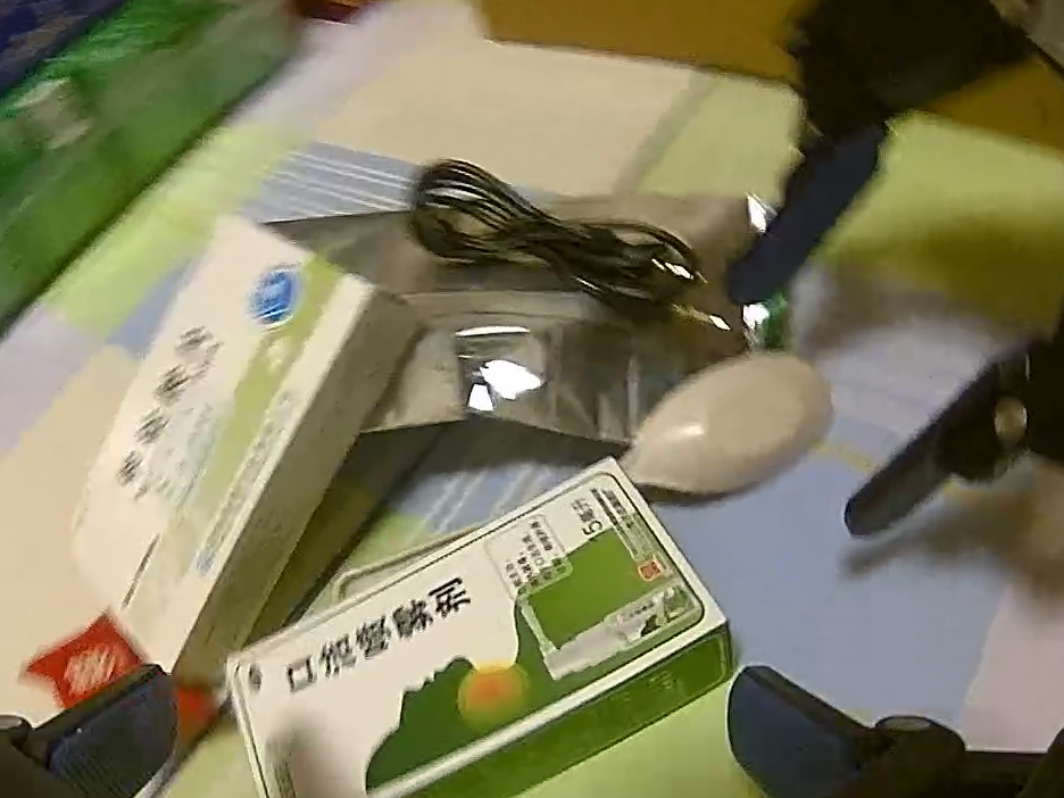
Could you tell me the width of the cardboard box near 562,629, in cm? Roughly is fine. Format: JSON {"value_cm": 6}
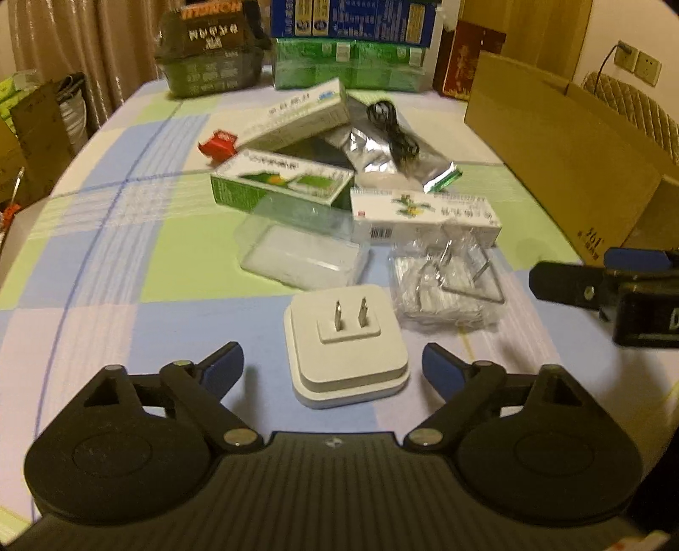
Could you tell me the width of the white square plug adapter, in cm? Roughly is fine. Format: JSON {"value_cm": 6}
